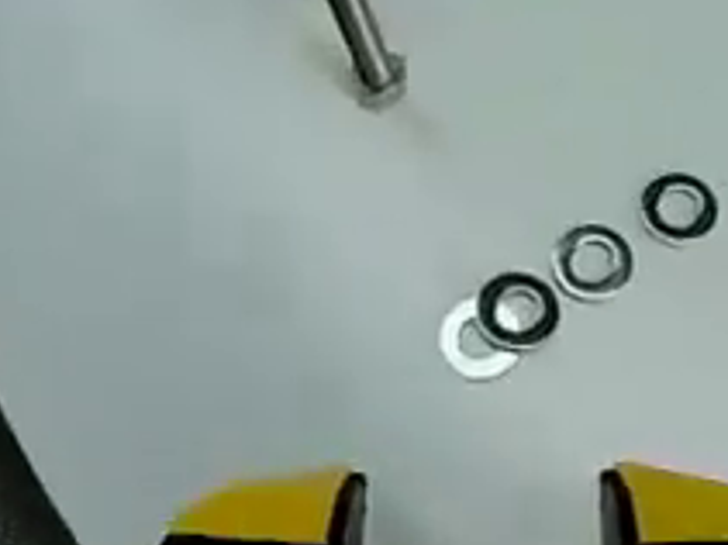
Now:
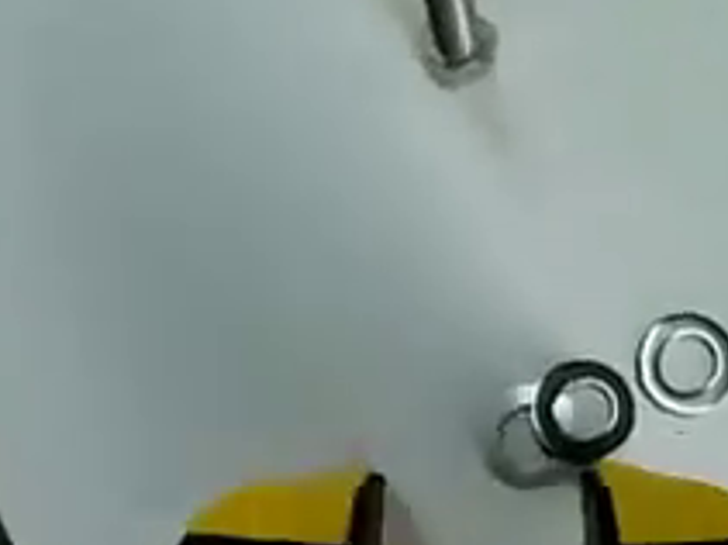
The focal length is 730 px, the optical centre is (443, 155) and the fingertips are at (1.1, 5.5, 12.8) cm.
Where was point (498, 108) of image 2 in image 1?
[416, 113]
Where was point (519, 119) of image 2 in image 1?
[430, 119]
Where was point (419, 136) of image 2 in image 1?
[356, 147]
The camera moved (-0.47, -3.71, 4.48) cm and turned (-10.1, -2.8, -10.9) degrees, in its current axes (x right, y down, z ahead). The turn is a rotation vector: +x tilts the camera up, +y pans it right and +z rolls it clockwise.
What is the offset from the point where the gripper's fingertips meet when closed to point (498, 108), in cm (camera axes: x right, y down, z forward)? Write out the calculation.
Same point in image 1: (416, 113)
Lens distortion: small
Without the rotation = (416, 113) rotated by (10.1, 2.8, 10.9) degrees = (472, -19)
Disparity in y = -19 - 108 = -127 px
Pixels from centre = -19 - 155 = -174 px
Depth = (focal length * move down - pixels from centre * move ahead) / disparity = (730 * (-3.71) - (-174) * 4.48) / (-127) = (-2708.3 - (-779.52)) / (-127) = -1928.78 / (-127) = 15.2 cm
Right of the camera = (x - centre x) * depth / focal length = (498 - 443) * 15.2 / 730 = 1.1 cm
Down from the camera = (y - centre y) * depth / focal length = (108 - 155) * 15.2 / 730 = -1.0 cm
Offset = (right, down, depth) - fingertips = (1.1, -1.0, 15.2) - (1.1, 5.5, 12.8) = (0.0, -6.5, 2.4) cm
If I closed now, would that point be between the fingertips? no
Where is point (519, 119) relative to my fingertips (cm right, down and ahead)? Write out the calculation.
Same point in image 1: (430, 119)
Lens distortion: small
Without the rotation = (430, 119) rotated by (10.1, 2.8, 10.9) degrees = (485, -10)
Disparity in y = -10 - 119 = -129 px
Pixels from centre = -10 - 155 = -165 px
Depth = (focal length * move down - pixels from centre * move ahead) / disparity = (730 * (-3.71) - (-165) * 4.48) / (-129) = (-2708.3 - (-739.2)) / (-129) = -1969.1 / (-129) = 15.3 cm
Right of the camera = (x - centre x) * depth / focal length = (519 - 443) * 15.3 / 730 = 1.6 cm
Down from the camera = (y - centre y) * depth / focal length = (119 - 155) * 15.3 / 730 = -0.8 cm
Offset = (right, down, depth) - fingertips = (1.6, -0.8, 15.3) - (1.1, 5.5, 12.8) = (0.5, -6.3, 2.5) cm
If I closed now, would that point be between the fingertips? no
